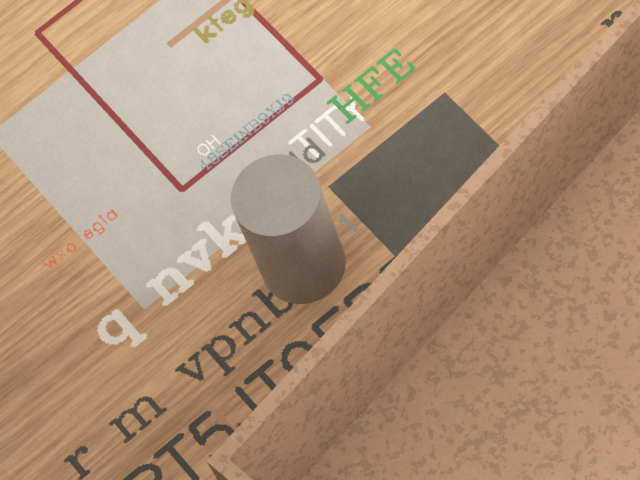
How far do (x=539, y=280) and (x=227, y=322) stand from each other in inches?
5.24

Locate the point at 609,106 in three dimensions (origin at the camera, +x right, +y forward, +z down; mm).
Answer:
(120, 974, -55)

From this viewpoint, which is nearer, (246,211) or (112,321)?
(246,211)

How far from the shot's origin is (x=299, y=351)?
3.235 feet

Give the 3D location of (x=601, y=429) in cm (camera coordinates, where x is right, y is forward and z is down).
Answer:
(11.3, 94.4, 7.6)

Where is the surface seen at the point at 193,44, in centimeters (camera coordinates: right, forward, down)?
(-5.7, 106.0, -8.8)

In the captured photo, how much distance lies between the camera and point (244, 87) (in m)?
1.05

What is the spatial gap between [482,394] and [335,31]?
19.0 centimetres

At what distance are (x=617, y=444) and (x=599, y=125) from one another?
135 mm

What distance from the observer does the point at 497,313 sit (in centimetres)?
97.3

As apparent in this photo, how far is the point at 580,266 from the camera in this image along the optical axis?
976mm

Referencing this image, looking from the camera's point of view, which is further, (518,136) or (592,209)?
(592,209)

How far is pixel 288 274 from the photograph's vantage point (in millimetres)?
969

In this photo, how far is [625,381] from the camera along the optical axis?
0.95m

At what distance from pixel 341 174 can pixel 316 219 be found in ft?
0.26

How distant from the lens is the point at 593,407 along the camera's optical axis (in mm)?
949

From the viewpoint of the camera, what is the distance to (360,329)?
0.91 metres

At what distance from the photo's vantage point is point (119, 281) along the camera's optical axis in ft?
3.33

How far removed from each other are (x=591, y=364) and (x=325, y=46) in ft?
0.65

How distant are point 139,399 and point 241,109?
14.2 cm
